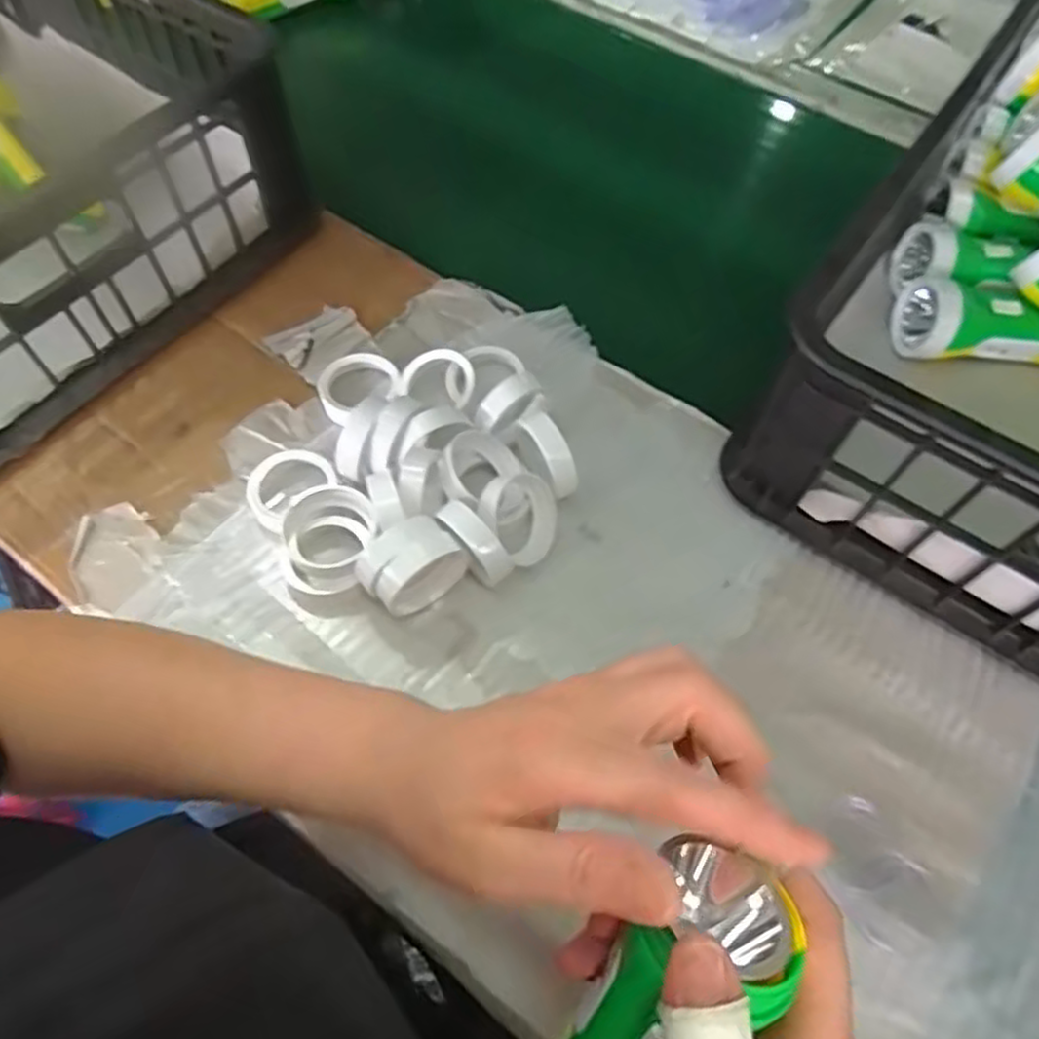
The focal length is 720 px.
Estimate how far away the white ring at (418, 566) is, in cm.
39.8
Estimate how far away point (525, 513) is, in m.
0.400
